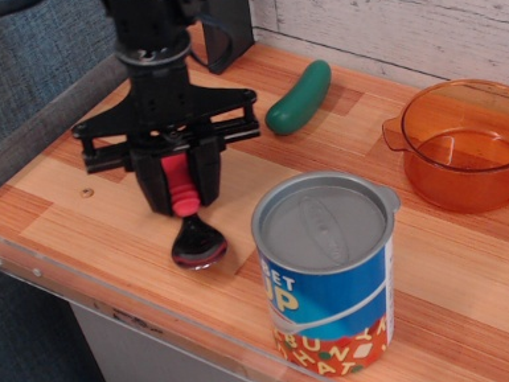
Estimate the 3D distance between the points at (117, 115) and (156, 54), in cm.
5.5
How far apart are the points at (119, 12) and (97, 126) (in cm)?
7.2
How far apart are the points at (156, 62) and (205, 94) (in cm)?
5.8
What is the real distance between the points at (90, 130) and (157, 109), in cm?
3.9
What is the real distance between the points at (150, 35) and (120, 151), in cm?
8.0
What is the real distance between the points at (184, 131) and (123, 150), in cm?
3.6
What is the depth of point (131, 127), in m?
0.440
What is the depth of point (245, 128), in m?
0.473
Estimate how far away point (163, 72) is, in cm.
42.1
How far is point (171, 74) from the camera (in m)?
0.423
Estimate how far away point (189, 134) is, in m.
0.465
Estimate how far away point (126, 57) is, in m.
0.408
